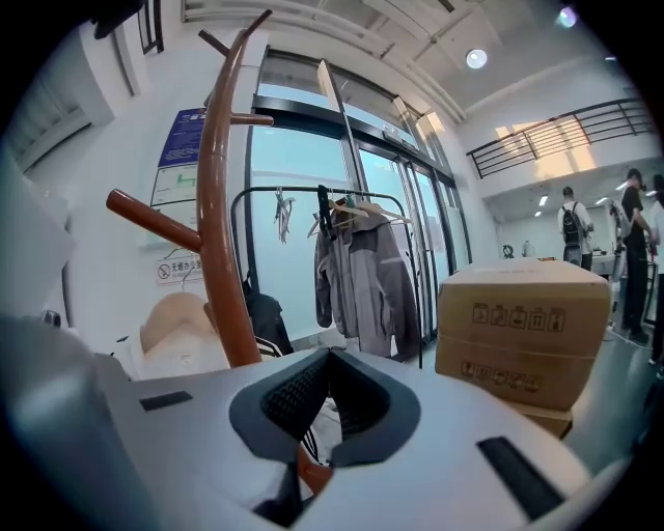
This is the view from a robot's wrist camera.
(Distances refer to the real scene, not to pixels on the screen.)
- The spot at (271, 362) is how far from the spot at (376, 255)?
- 0.682 m
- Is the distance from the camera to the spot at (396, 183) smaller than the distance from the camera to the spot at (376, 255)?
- No
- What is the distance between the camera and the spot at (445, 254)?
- 2.013 m
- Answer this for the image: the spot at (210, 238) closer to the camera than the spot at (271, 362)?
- No
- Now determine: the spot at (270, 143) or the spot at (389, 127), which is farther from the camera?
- The spot at (389, 127)
